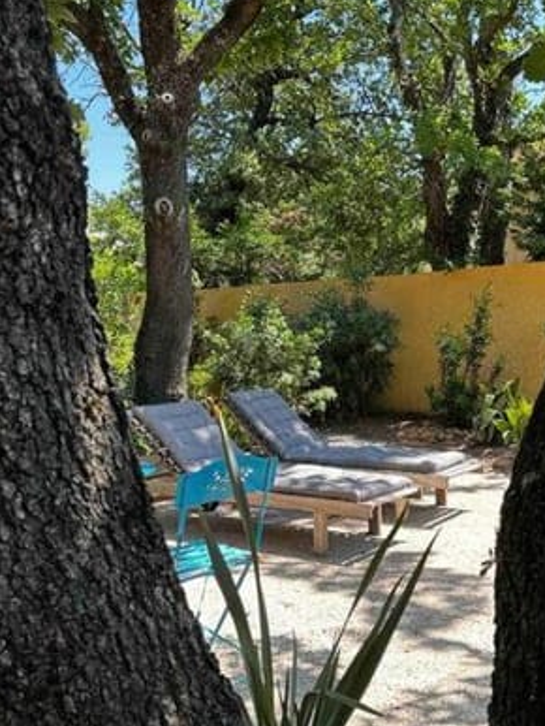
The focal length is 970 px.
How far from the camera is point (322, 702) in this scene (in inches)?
90.3

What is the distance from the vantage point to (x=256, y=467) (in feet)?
16.4

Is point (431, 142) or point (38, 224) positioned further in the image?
point (431, 142)

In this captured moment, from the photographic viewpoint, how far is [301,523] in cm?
668

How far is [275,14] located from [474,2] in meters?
2.98

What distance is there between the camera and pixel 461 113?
1240cm

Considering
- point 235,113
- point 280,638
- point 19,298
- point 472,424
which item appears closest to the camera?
point 19,298

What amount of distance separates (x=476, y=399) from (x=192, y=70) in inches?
198

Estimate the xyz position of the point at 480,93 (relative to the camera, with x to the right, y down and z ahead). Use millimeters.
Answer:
(2753, -3570, 12837)

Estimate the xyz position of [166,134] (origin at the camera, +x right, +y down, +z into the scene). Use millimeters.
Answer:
(-973, -2100, 9035)

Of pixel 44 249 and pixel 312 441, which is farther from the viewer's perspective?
pixel 312 441

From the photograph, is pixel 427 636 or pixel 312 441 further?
pixel 312 441

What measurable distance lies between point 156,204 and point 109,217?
6.33 meters

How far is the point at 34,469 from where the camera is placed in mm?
1234

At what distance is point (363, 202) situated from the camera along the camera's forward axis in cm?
1748

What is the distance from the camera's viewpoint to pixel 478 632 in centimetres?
458

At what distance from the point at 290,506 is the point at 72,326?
502 cm

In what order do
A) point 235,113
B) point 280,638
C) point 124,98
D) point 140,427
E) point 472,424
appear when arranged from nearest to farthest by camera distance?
point 280,638
point 140,427
point 124,98
point 472,424
point 235,113

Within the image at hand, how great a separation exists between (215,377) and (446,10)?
6148 mm

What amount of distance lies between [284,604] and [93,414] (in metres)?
3.93

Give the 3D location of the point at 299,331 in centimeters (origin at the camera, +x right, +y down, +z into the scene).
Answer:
(35, -40, 1245)

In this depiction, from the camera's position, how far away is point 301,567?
228 inches

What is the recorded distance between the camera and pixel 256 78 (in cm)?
1742
